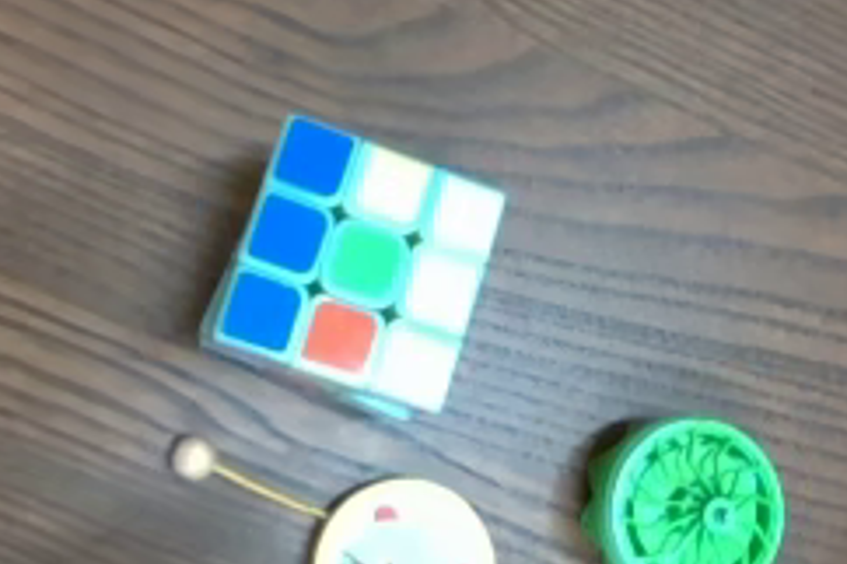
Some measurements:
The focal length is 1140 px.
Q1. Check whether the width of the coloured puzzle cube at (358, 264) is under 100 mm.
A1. Yes

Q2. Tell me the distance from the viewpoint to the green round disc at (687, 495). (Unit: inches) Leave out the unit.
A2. 12

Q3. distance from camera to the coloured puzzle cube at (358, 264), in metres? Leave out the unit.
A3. 0.26

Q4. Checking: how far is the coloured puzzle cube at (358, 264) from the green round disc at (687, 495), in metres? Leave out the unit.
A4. 0.12

